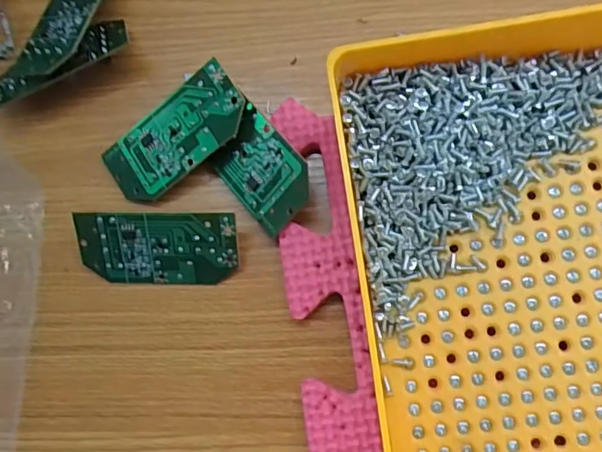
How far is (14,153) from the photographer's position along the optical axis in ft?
0.694

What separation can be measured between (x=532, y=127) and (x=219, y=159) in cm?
11.1

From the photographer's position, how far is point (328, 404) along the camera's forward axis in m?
0.179

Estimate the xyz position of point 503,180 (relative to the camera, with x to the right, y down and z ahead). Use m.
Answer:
(0.066, -0.015, 0.171)

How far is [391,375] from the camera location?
16.7 centimetres

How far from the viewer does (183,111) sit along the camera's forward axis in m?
0.196

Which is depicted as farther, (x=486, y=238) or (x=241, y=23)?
(x=241, y=23)

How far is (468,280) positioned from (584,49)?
0.086m

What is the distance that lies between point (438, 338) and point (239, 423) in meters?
0.078

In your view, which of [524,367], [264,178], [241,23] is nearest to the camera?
[524,367]

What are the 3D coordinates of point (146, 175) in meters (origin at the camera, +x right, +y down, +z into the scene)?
(-0.059, -0.019, 0.199)

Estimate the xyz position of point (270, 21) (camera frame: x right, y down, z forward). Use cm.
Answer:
(-1.2, -8.3, 21.2)

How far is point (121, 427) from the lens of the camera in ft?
0.635

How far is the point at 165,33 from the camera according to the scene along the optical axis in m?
0.215

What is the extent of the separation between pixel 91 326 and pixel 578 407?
170 millimetres

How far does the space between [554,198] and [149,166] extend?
14.5 centimetres

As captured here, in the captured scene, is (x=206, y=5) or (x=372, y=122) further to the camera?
(x=206, y=5)

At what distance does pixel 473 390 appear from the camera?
0.165 m

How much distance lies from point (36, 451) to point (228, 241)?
0.340ft

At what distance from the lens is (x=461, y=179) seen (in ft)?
0.553

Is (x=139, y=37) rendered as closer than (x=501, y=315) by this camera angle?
No

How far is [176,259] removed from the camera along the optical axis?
19.4 cm

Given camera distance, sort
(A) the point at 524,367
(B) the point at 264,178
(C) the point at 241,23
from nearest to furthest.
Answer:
(A) the point at 524,367 < (B) the point at 264,178 < (C) the point at 241,23
